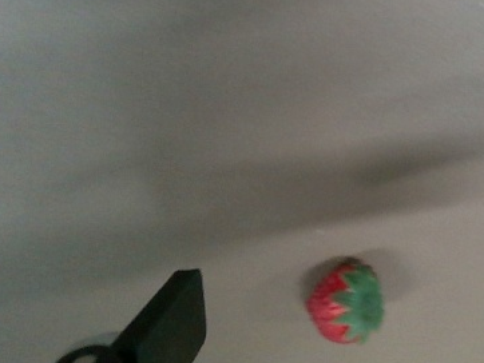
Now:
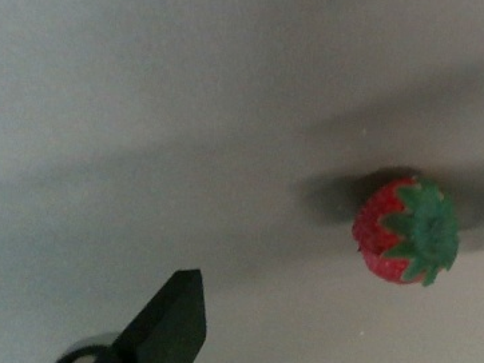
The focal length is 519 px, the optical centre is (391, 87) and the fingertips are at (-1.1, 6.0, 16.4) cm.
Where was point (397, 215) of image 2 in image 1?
[341, 292]
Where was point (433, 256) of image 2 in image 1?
[366, 323]
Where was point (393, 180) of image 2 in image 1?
[339, 266]
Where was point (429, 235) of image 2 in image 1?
[364, 307]
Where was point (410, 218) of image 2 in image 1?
[350, 295]
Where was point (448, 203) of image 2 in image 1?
[377, 283]
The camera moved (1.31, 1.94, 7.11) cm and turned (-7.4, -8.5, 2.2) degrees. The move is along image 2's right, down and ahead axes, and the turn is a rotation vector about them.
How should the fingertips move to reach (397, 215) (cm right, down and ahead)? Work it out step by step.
Match in image 1: (341, 292)
Lens distortion: small
With the camera's turn undone = (341, 292) rotated by (7.4, 8.5, -2.2) degrees = (425, 218)
Disparity in x = 425 - 397 = 28 px
Pixels from centre = 425 - 391 = 34 px
Depth = (focal length · move right - pixels from centre · move ahead) / disparity = (519 · 1.31 - 34 · 7.11) / 28 = (679.89 - 241.74) / 28 = 438.15 / 28 = 15.6 cm
Right of the camera = (x - centre x) · depth / focal length = (397 - 391) · 15.6 / 519 = 0.2 cm
Down from the camera = (y - centre y) · depth / focal length = (215 - 87) · 15.6 / 519 = 3.8 cm
From the fingertips = (right, down, depth) - fingertips = (0.2, 3.8, 15.6) - (-1.1, 6.0, 16.4) = (1.3, -2.2, -0.8) cm
Between the fingers? no
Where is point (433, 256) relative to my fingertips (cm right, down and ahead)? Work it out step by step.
Match in image 1: (366, 323)
Lens distortion: small
With the camera's turn undone = (366, 323) rotated by (7.4, 8.5, -2.2) degrees = (450, 246)
Disparity in x = 450 - 433 = 17 px
Pixels from centre = 450 - 391 = 59 px
Depth = (focal length · move right - pixels from centre · move ahead) / disparity = (519 · 1.31 - 59 · 7.11) / 17 = (679.89 - 419.49) / 17 = 260.4 / 17 = 15.3 cm
Right of the camera = (x - centre x) · depth / focal length = (433 - 391) · 15.3 / 519 = 1.2 cm
Down from the camera = (y - centre y) · depth / focal length = (256 - 87) · 15.3 / 519 = 5.0 cm
From the fingertips = (right, down, depth) - fingertips = (1.2, 5.0, 15.3) - (-1.1, 6.0, 16.4) = (2.3, -1.0, -1.1) cm
Between the fingers? maybe
